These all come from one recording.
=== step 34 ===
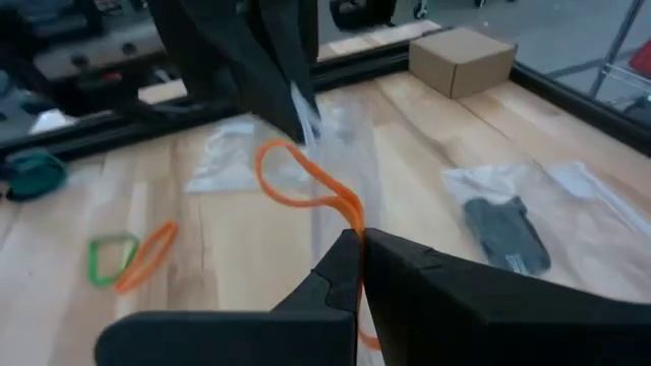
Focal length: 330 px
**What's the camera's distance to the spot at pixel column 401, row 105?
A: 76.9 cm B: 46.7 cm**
B: 46.7 cm

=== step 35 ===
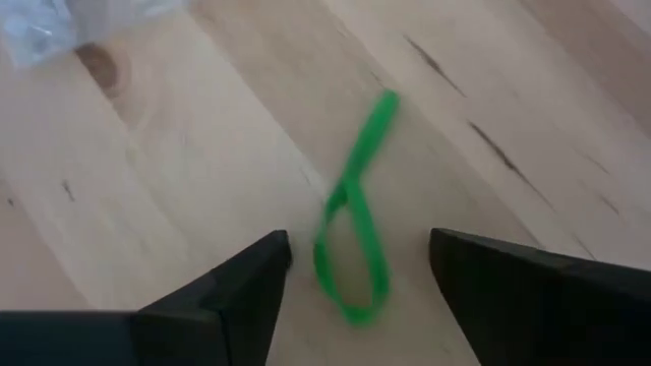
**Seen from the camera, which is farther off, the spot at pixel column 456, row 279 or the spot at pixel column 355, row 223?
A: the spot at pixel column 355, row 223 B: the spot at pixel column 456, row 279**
A: the spot at pixel column 355, row 223

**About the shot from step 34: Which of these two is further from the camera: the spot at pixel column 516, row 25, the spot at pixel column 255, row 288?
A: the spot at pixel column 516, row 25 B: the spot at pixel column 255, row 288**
A: the spot at pixel column 516, row 25

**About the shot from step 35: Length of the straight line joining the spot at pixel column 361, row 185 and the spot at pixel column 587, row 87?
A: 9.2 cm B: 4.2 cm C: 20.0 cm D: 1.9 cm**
A: 9.2 cm

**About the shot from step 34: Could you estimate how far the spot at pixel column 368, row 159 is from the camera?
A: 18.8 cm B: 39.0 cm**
B: 39.0 cm

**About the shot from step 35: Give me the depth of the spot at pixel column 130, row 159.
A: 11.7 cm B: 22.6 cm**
A: 11.7 cm

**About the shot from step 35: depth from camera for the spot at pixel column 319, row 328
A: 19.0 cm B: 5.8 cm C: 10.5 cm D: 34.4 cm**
C: 10.5 cm

